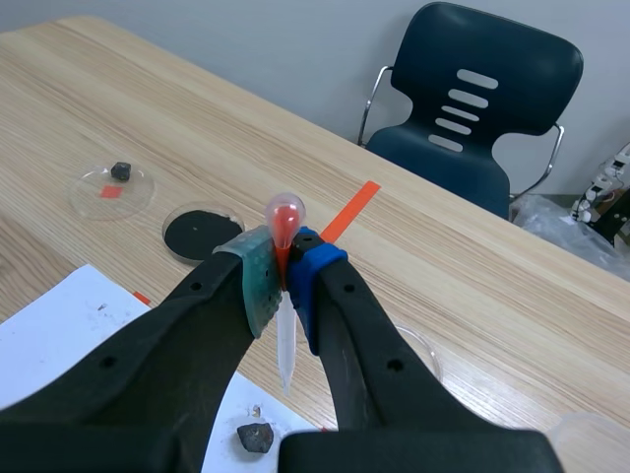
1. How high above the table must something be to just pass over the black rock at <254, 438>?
approx. 0.017 meters
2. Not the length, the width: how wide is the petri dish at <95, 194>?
approx. 0.092 meters
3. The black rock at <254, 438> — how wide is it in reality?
approx. 0.026 meters
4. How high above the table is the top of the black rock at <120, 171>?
approx. 0.021 meters
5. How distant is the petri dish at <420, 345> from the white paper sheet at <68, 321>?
approx. 0.337 meters
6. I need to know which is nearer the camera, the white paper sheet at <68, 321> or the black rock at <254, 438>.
the black rock
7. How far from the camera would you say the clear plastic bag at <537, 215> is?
approx. 1.562 meters
